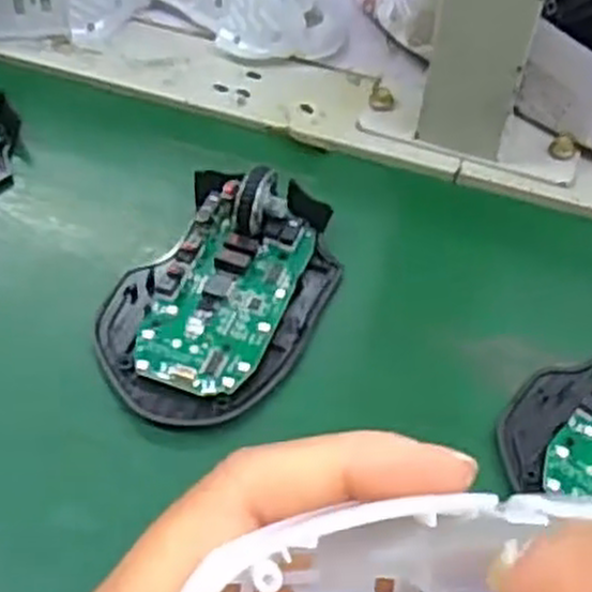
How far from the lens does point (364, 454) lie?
14.8 cm

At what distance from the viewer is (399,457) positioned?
0.486 feet

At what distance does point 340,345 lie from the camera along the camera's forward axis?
1.052ft

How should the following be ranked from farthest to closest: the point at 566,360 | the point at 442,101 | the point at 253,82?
the point at 253,82
the point at 442,101
the point at 566,360

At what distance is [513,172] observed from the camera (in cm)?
37.6

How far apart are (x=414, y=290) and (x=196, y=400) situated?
0.343 feet

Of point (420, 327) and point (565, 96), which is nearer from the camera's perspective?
point (420, 327)

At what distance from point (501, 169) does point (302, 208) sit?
0.307 ft

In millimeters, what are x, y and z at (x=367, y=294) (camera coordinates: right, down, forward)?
(28, 0, 339)

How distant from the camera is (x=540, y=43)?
0.367 metres

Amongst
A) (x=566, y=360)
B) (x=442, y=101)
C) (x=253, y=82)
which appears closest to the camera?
(x=566, y=360)

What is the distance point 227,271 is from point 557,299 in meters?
0.131

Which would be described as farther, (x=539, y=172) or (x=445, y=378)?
(x=539, y=172)

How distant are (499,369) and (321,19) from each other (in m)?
0.206

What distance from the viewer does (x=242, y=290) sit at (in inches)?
12.56

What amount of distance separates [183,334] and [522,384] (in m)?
0.123

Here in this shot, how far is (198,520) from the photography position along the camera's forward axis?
14.2 cm

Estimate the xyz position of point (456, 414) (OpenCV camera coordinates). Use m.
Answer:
(0.057, 0.042, 0.300)

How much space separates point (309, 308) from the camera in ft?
1.060

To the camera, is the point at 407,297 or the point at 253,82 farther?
the point at 253,82

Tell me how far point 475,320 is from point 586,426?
0.212ft

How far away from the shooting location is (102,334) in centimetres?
30.8

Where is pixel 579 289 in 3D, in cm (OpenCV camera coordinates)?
(11.4, -0.2, 34.5)
